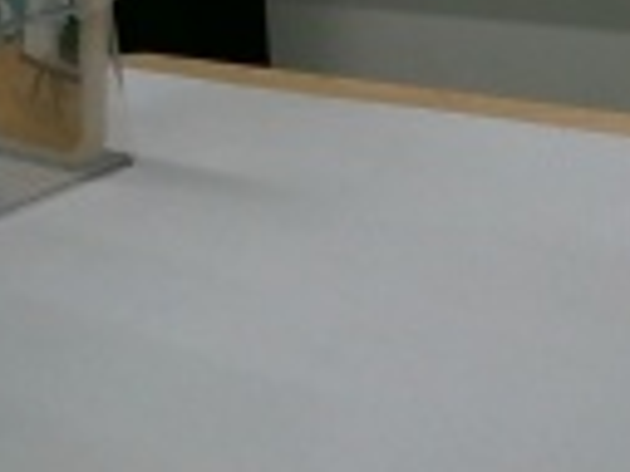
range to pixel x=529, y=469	24.9cm
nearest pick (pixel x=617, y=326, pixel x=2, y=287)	pixel x=617, y=326
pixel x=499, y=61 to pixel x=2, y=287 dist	138.6cm
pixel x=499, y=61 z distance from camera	167.5cm
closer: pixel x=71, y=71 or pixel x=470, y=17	pixel x=71, y=71
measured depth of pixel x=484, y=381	28.9cm
